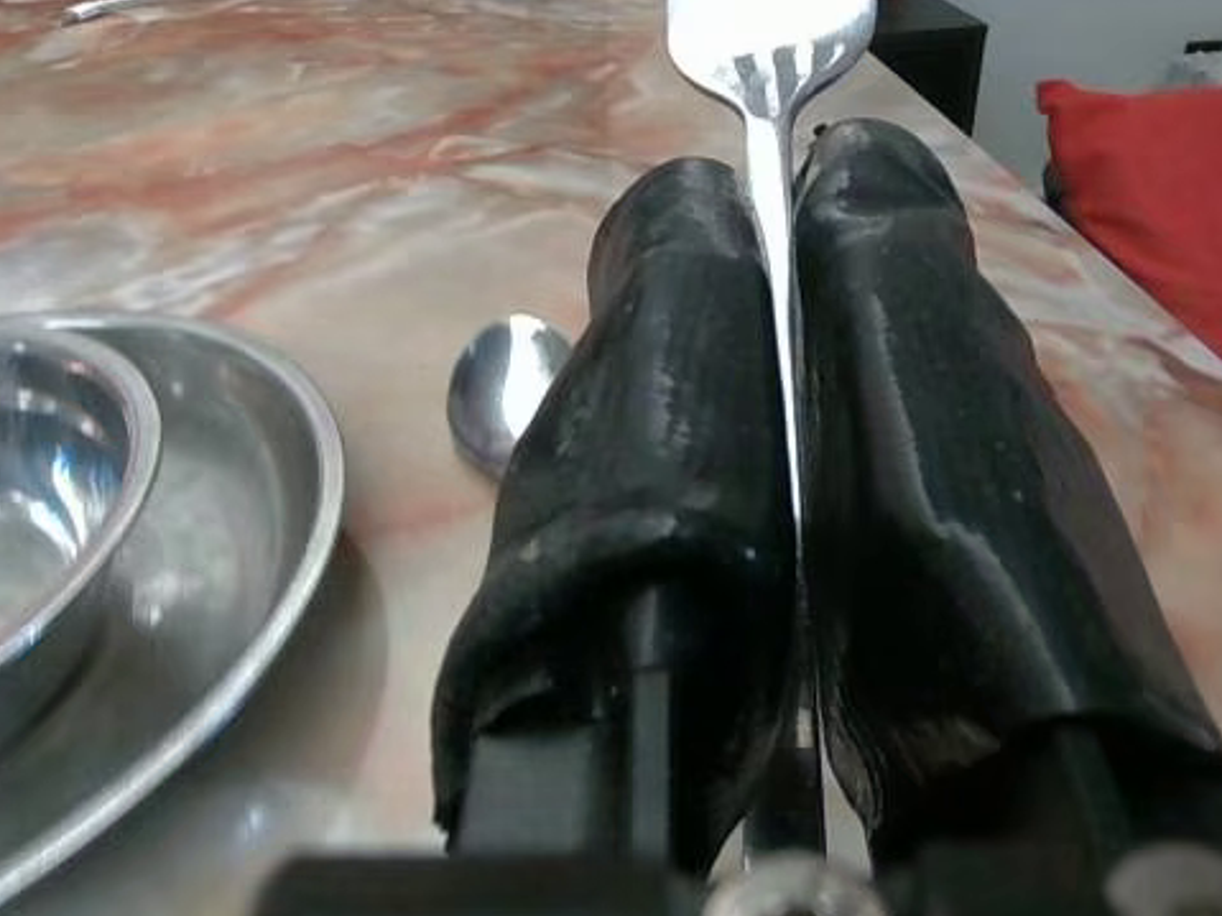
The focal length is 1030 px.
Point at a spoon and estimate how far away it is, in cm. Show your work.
Position in the image: (498, 386)
Edges: (459, 452), (536, 317)
Span in the image = sqrt((536 - 459)^2 + (452 - 317)^2) = 155 px
Real span: about 4.8 cm
Depth = focal length * real span / span in the image = 1030 * 4.8 / 155 = 31.9 cm
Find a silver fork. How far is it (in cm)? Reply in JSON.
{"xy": [771, 19], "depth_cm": 11.4}
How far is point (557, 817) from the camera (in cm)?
6.8
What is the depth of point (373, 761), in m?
0.216
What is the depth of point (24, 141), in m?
0.498
